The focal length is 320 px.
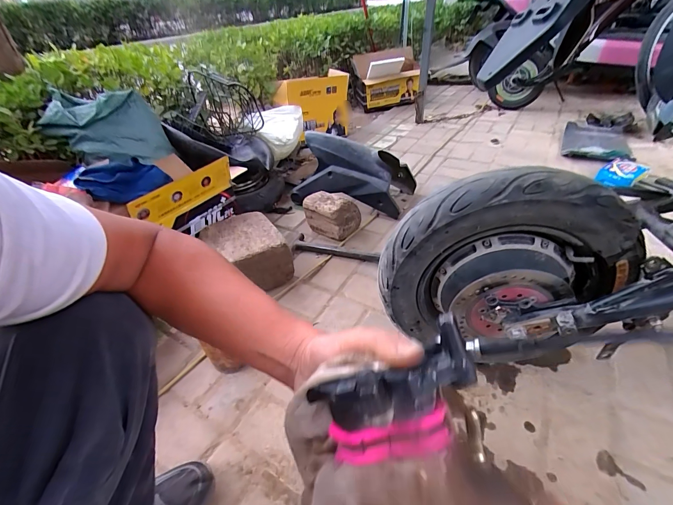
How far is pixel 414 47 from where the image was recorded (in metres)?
2.306

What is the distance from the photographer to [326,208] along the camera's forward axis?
0.981 meters

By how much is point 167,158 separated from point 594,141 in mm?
1792

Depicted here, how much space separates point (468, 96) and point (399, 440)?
7.767ft

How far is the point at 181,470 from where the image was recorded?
20.60 inches

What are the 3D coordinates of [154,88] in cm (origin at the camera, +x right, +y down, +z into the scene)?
(-74.0, -66.3, 130.3)

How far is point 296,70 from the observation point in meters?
2.201

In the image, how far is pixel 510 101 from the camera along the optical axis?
1.832 m

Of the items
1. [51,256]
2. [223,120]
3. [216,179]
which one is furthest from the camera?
[223,120]

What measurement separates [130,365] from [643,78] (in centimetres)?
216.3

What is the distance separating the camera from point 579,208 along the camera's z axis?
417 millimetres

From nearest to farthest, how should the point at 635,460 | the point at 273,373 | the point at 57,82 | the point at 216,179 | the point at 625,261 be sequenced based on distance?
the point at 273,373, the point at 625,261, the point at 635,460, the point at 216,179, the point at 57,82

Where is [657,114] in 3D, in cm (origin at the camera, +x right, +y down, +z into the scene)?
(136.4, -58.7, 136.5)

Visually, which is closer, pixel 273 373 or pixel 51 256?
pixel 51 256

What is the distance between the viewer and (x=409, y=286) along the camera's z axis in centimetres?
54.9

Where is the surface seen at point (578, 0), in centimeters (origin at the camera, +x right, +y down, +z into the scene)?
(21.8, -22.6, 28.9)

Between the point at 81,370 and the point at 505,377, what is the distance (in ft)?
2.280

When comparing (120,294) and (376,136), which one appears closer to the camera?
(120,294)

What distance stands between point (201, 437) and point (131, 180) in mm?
696

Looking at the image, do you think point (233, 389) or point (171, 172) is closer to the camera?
point (233, 389)

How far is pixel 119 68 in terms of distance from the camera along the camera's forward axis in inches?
48.35

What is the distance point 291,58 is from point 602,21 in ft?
5.301

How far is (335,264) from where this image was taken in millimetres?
966
